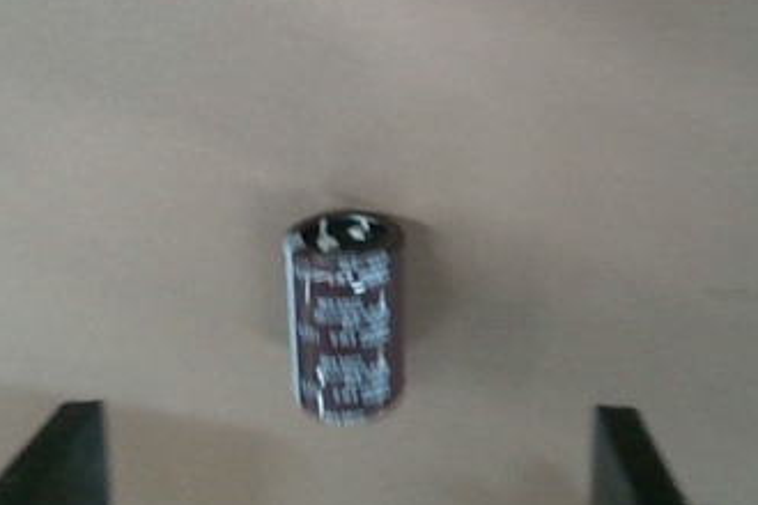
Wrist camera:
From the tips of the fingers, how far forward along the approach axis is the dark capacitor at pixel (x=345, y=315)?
Around 2.2 in forward.
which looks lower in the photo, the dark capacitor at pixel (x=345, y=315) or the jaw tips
The jaw tips are lower in the photo.
